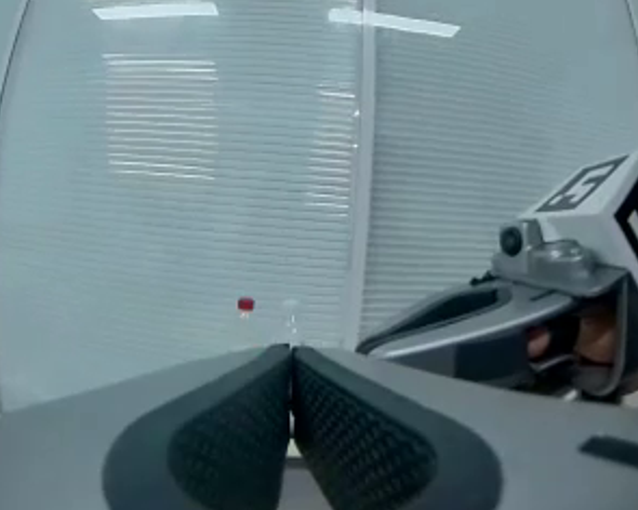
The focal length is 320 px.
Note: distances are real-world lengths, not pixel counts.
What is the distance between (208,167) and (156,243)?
240 millimetres

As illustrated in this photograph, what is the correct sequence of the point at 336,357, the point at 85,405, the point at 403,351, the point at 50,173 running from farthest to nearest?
the point at 50,173 → the point at 403,351 → the point at 336,357 → the point at 85,405

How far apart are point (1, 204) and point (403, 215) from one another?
1.172 meters

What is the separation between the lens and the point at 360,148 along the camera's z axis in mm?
781

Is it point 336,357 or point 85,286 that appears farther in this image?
point 85,286

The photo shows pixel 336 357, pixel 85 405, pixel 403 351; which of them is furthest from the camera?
pixel 403 351

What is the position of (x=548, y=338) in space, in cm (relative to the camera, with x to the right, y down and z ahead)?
(11.4, 4.5, 14.9)

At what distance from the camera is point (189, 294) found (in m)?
0.809

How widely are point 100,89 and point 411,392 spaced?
100.8 centimetres

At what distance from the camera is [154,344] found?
0.823 m

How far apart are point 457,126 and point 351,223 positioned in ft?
1.283

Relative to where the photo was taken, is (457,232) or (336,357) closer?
(336,357)

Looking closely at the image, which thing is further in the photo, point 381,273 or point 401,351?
point 381,273

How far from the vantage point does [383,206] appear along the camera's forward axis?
806 mm

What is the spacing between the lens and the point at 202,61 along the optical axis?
0.725 metres

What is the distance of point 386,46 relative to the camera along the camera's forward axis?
75.2cm

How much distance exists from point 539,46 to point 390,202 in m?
0.717

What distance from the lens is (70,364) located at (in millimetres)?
814

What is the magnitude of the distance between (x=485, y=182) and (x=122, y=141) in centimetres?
98.6

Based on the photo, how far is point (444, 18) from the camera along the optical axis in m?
0.755

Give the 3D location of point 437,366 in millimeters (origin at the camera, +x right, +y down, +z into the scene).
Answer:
(55, 52, 149)

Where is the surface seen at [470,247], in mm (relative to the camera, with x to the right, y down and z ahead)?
(401, -11, 842)

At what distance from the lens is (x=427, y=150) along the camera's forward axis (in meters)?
0.798
